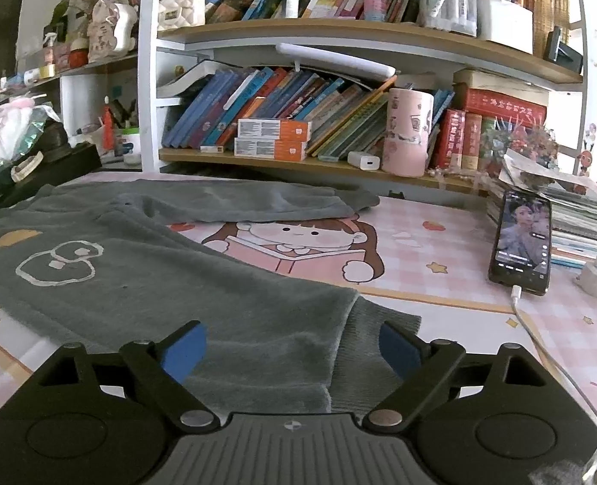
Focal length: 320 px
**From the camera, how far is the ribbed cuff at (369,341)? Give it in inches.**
8.1 in.

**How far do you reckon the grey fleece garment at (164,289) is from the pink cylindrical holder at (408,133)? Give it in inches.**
18.9 in.

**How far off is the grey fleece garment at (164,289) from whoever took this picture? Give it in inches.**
10.5 in.

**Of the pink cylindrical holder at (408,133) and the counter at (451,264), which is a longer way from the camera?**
The pink cylindrical holder.

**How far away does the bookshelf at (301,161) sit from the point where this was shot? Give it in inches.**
24.9 in.

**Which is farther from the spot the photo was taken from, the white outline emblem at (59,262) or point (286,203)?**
Point (286,203).

